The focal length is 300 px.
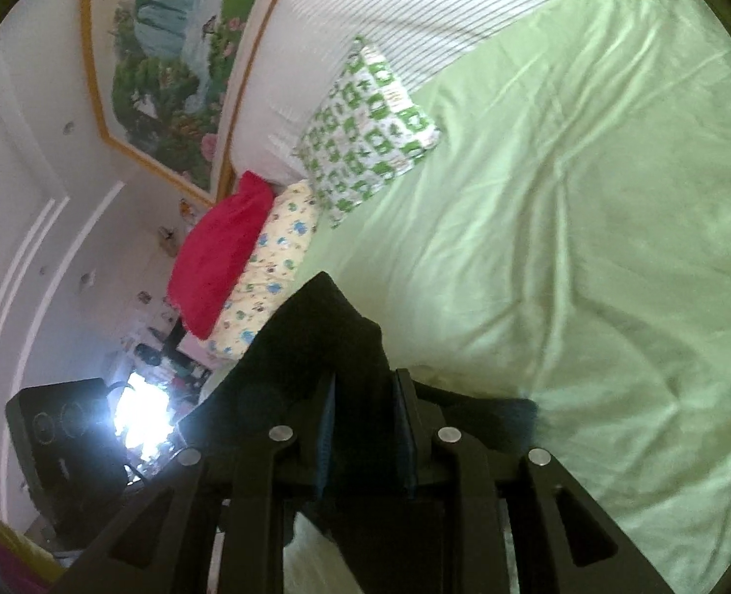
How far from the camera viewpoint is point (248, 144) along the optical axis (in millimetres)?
674

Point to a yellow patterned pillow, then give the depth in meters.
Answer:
(270,269), 0.700 meters

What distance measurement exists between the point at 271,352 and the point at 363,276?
0.291 metres

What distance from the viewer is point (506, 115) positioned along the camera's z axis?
268 millimetres

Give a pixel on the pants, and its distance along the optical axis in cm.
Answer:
(324, 338), 11.8 cm

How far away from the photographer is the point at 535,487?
5.5 cm

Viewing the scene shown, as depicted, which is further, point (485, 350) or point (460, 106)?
point (460, 106)

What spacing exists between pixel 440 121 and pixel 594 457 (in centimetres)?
42.8

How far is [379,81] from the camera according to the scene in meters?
0.377

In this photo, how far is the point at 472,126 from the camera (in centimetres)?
31.8

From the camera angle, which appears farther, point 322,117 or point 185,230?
point 185,230

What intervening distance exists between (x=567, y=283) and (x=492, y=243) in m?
0.096

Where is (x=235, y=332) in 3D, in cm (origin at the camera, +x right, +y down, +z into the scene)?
(-30.3, 8.2, 65.6)

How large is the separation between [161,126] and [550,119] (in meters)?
1.489

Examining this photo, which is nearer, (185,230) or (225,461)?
(225,461)

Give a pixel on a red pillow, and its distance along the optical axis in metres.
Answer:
(221, 255), 0.689 metres

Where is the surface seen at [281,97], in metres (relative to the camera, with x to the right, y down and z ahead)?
(-0.171, -0.410, 0.507)

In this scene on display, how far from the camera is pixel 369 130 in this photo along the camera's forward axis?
1.388 ft

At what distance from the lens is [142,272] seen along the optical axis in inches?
93.69

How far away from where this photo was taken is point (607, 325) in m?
0.102
